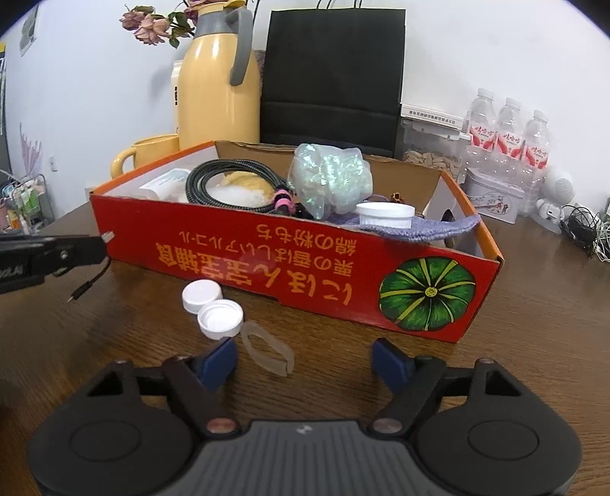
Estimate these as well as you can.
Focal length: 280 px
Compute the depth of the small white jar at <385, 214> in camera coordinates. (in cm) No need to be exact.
18 cm

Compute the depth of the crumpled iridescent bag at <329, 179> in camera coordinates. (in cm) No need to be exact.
19 cm

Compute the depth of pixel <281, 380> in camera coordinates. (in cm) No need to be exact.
15 cm

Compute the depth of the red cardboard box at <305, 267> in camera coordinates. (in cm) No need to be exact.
17 cm

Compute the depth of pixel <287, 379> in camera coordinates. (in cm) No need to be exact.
15 cm

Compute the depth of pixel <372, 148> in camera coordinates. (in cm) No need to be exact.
44 cm

